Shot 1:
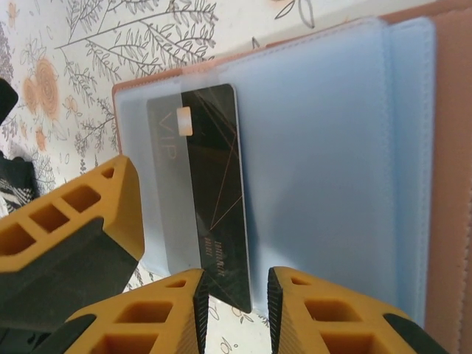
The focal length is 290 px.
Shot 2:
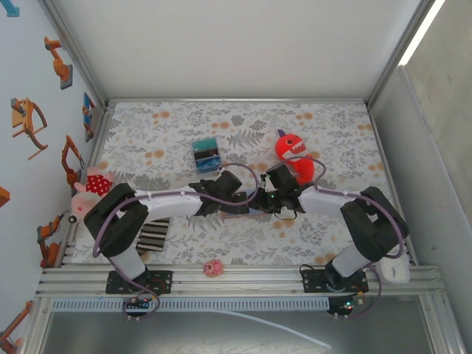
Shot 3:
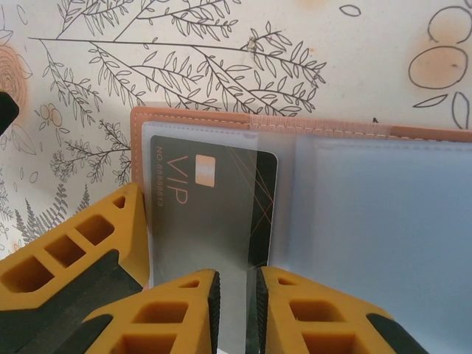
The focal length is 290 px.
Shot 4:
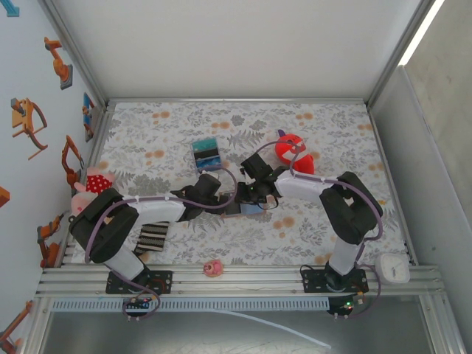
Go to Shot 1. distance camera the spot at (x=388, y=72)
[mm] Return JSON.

{"value_mm": 71}

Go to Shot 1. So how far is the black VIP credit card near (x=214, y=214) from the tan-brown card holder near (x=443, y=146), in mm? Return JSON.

{"value_mm": 82}

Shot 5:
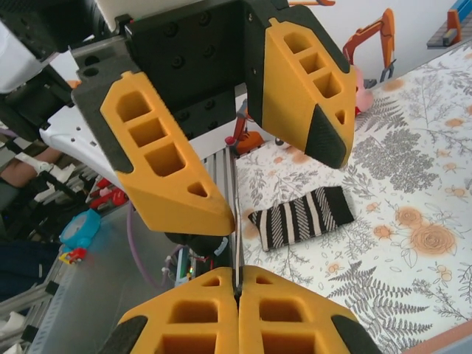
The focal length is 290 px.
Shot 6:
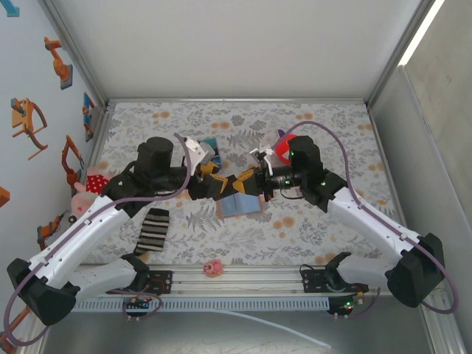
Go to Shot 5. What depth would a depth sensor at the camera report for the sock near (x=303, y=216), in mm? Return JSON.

{"value_mm": 465}

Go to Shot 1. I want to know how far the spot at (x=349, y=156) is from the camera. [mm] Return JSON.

{"value_mm": 81}

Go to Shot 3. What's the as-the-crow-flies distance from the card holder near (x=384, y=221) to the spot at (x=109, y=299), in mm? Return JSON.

{"value_mm": 92}

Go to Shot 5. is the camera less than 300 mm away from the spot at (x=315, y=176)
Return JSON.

{"value": false}

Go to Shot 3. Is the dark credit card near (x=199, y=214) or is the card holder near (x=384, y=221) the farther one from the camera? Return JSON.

{"value": "dark credit card"}

